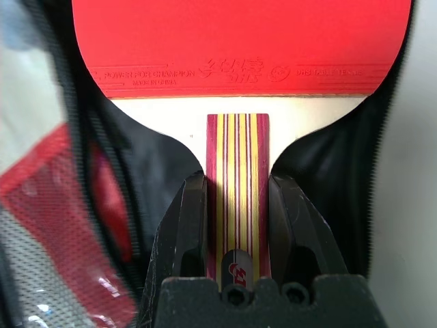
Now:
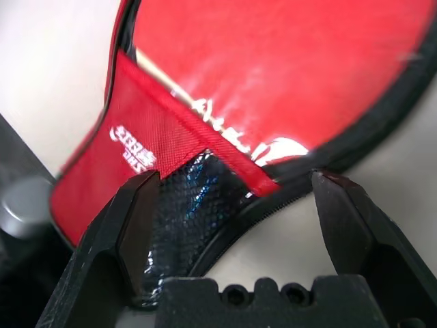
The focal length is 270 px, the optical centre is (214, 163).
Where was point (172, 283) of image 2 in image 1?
on the gripper
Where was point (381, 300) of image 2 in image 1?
on the gripper
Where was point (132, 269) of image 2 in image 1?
on the gripper
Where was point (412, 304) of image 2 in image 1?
on the gripper
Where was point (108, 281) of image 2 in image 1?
on the gripper
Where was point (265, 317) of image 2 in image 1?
on the gripper
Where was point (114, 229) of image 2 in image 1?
on the gripper
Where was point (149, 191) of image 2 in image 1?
on the gripper
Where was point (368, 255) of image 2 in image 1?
on the gripper
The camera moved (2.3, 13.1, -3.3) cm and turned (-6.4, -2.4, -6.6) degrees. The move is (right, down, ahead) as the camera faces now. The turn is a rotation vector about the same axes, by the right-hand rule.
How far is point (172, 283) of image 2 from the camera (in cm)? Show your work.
In image 1: it moves with the camera, so can't triangulate
Depth by eye ~ 6.2 cm
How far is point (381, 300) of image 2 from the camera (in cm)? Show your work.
In image 1: it moves with the camera, so can't triangulate
Depth by eye ~ 7.5 cm
